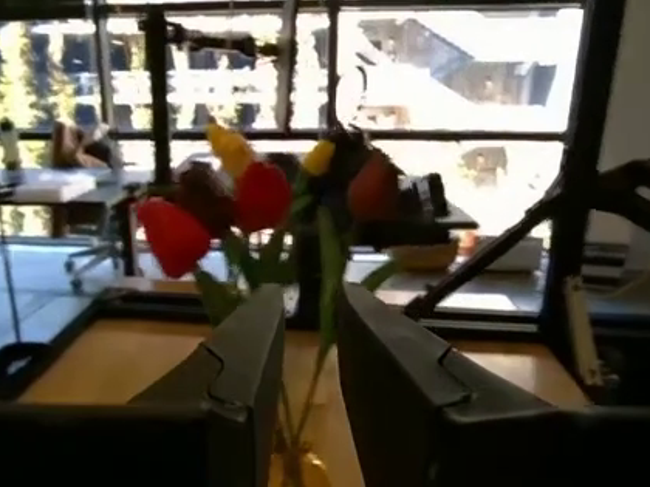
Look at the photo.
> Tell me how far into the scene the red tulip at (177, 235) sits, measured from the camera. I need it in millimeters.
about 267 mm
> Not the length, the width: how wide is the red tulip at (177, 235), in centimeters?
about 2.8 cm
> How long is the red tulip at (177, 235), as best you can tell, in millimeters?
about 43 mm
